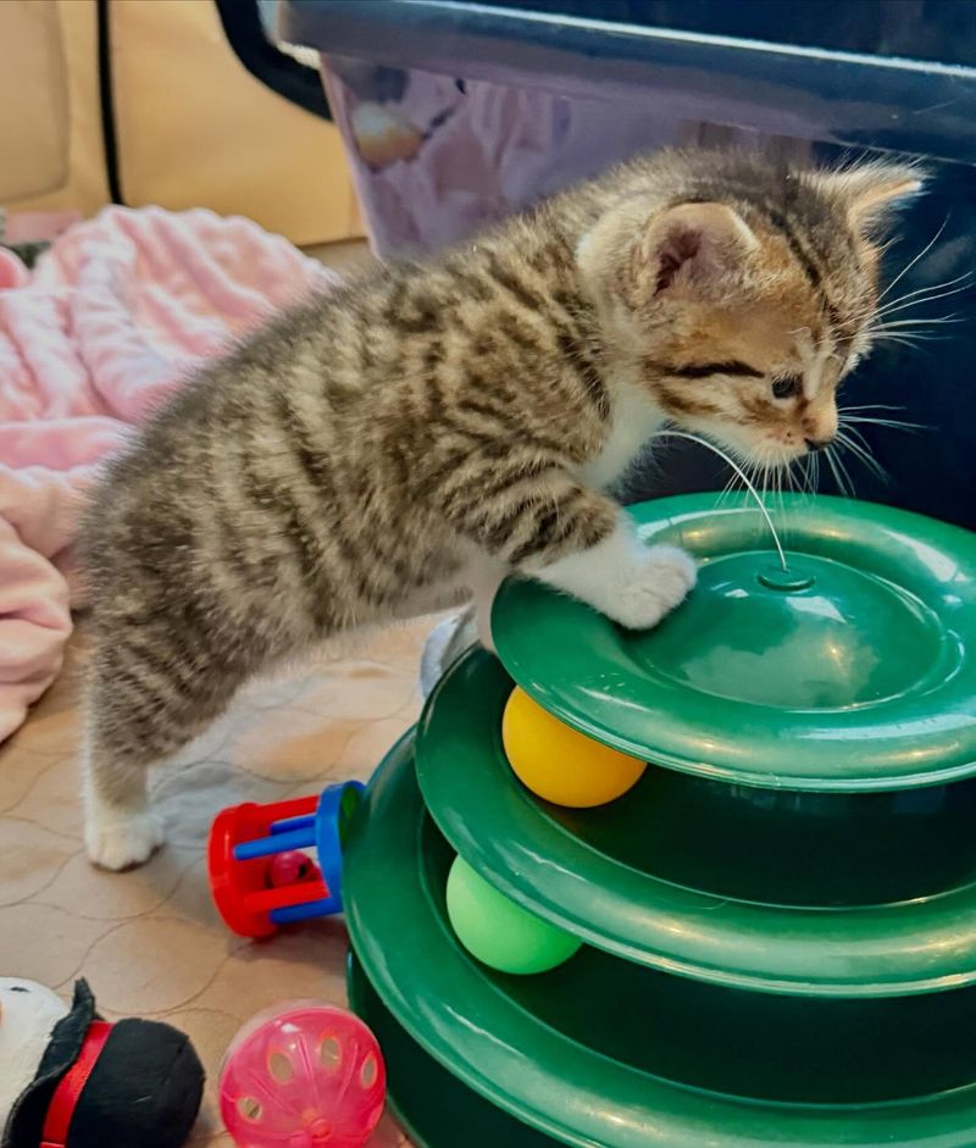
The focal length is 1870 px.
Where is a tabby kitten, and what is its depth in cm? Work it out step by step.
Position in the image: (467, 438)
Edge pixels: (95, 652), (913, 176)
Span in the image = √((913 − 95)² + (652 − 176)²) = 946 px
True span ≈ 27.1 cm
Depth = focal length × true span / span in the image = 1870 × 27.1 / 946 = 53.6 cm
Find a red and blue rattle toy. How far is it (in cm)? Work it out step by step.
Position in the image: (281, 860)
Edge pixels: (220, 914), (364, 787)
Span in the image = √((364 − 220)² + (914 − 787)²) = 192 px
True span ≈ 5.6 cm
Depth = focal length × true span / span in the image = 1870 × 5.6 / 192 = 54.5 cm
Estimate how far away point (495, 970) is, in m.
0.486
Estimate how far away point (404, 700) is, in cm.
68.4
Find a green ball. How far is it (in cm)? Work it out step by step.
Position in the image: (503, 927)
Edge pixels: (448, 889), (560, 964)
Span in the image = √((560 − 448)² + (964 − 889)²) = 135 px
True span ≈ 3.5 cm
Depth = focal length × true span / span in the image = 1870 × 3.5 / 135 = 48.5 cm
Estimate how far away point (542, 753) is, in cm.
49.0
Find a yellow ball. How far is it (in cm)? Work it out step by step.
Position in the image: (563, 758)
Edge pixels: (502, 721), (622, 793)
Span in the image = √((622 − 502)² + (793 − 721)²) = 140 px
True span ≈ 3.7 cm
Depth = focal length × true span / span in the image = 1870 × 3.7 / 140 = 49.4 cm
